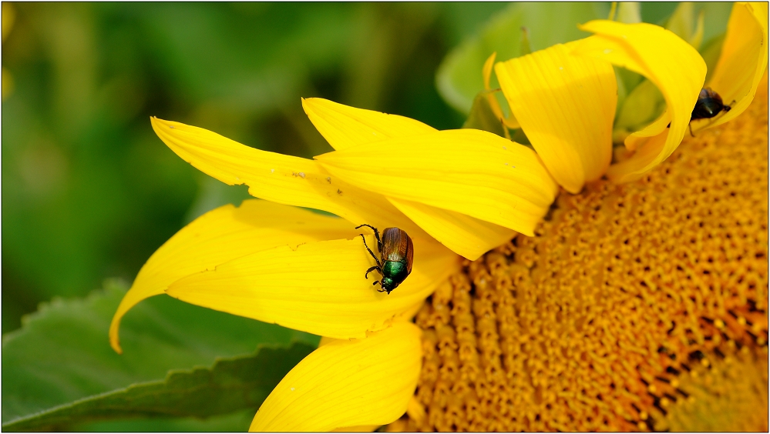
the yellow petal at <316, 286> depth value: 0.182 m.
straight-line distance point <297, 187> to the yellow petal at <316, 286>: 0.018 m.
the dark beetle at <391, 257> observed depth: 0.178 m.
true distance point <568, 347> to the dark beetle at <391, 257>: 0.044 m.
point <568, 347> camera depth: 0.200 m.
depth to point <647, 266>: 0.201 m.
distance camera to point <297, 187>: 0.181 m.
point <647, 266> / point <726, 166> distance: 0.025 m.
